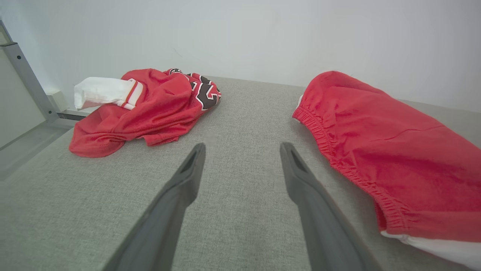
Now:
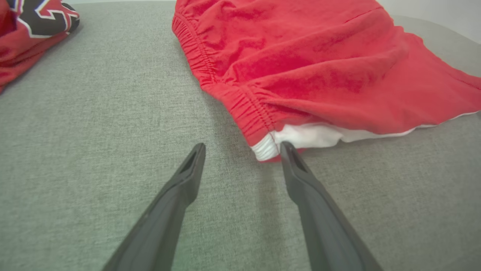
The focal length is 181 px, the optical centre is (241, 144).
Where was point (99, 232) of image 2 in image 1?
[235, 251]
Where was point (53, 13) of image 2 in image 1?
[213, 95]
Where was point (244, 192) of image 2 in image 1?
hidden
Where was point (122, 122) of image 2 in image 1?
[251, 179]
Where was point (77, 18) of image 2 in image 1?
[220, 96]
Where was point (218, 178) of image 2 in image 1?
hidden
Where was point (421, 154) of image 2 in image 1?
out of view
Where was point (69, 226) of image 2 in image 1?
[218, 241]
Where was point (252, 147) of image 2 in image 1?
hidden
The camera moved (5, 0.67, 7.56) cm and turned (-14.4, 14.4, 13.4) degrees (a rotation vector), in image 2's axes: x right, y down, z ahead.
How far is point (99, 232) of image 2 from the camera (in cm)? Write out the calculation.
Match in image 1: (235, 251)
Lens distortion: too large to triangulate
Estimated depth ≈ 9.8 cm
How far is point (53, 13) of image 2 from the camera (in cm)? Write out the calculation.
Match in image 1: (213, 95)
Lens distortion: too large to triangulate
Estimated depth ≈ 16.3 cm
